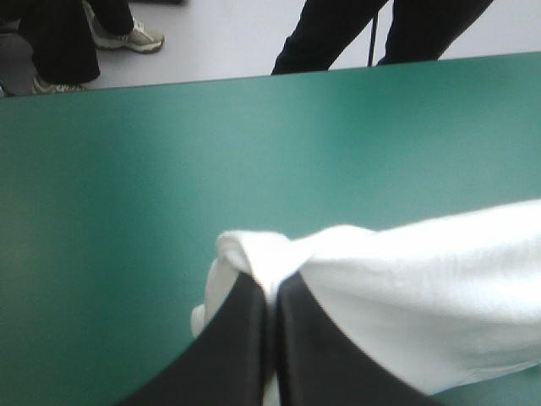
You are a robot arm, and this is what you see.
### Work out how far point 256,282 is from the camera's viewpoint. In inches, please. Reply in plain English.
Point 256,282 sits 4.0 in from the camera.

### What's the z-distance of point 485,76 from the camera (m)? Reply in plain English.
Point 485,76 appears at a camera distance of 0.706 m.

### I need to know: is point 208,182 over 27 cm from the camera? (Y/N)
Y.

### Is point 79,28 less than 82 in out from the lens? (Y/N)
Y.

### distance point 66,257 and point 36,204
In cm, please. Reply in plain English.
As the crow flies, point 66,257 to point 36,204 is 8.3 cm.

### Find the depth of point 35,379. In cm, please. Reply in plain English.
Looking through the camera, point 35,379 is about 41.3 cm away.

